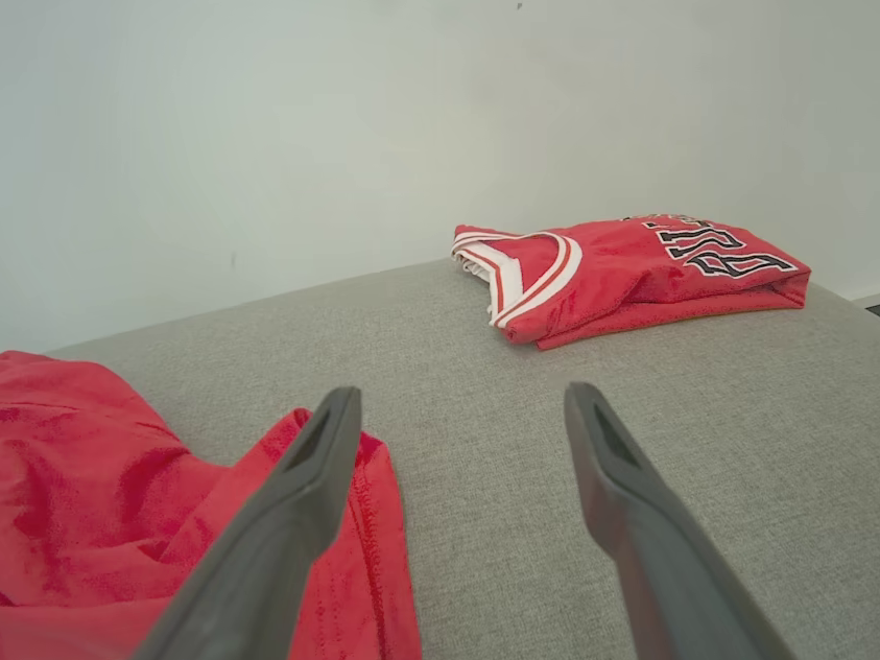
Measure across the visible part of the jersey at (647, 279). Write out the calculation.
Real size ≈ 20.6 cm
Opposite edges: (490, 288), (810, 270)
Size in the image = √((810 - 490)² + (288 - 270)²) = 321 px
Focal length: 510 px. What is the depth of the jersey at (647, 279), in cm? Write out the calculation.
Depth = focal length · real size / size in the image = 510 · 20.6 / 321 = 32.7 cm
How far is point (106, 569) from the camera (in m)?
0.18
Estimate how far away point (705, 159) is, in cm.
65.2
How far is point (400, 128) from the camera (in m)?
0.57
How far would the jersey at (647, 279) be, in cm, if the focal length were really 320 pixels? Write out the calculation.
Depth = focal length · real size / size in the image = 320 · 20.6 / 321 = 20.5 cm
